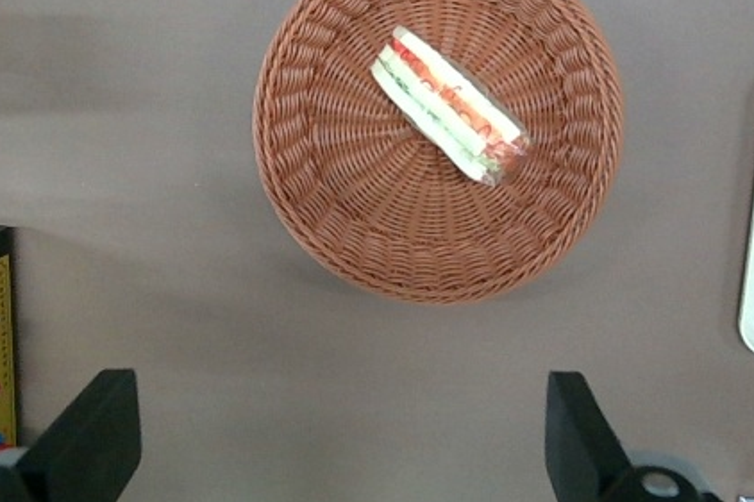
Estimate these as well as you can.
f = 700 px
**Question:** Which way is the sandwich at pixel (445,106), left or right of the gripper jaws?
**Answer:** To center on the sandwich at pixel (445,106), the arm must translate right.

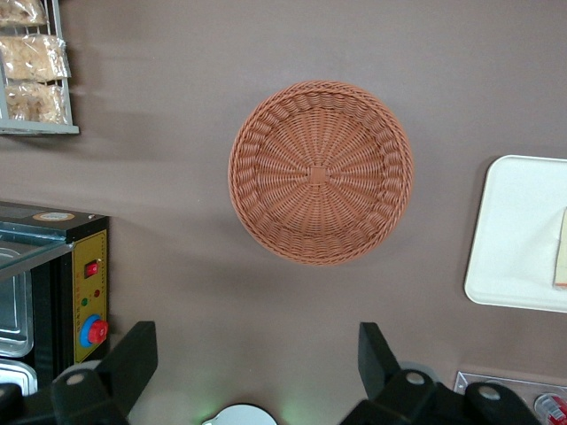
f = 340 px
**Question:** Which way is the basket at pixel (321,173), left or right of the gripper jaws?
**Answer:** To center on the basket at pixel (321,173), the arm must translate right.

